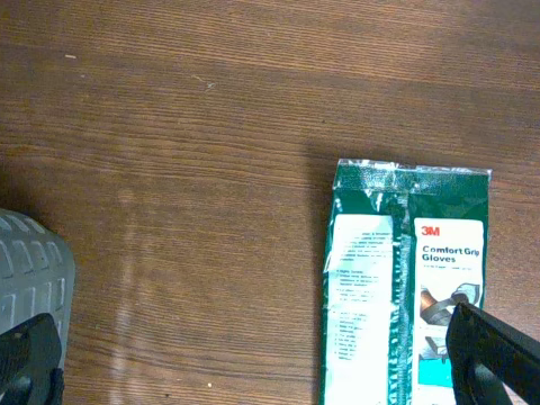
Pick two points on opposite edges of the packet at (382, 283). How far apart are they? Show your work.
True span ≈ 13.0 cm
Edges: (323, 281), (482, 289)
Apparent span = √((482 − 323)² + (289 − 281)²) = 159 px
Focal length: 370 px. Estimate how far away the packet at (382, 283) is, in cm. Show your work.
Depth = focal length × true span / apparent span = 370 × 13.0 / 159 = 30.3 cm
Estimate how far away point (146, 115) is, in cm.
32.1
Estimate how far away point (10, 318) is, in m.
0.19
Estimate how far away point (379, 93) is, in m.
0.32
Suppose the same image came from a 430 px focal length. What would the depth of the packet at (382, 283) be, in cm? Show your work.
Depth = focal length × true span / apparent span = 430 × 13.0 / 159 = 35.2 cm
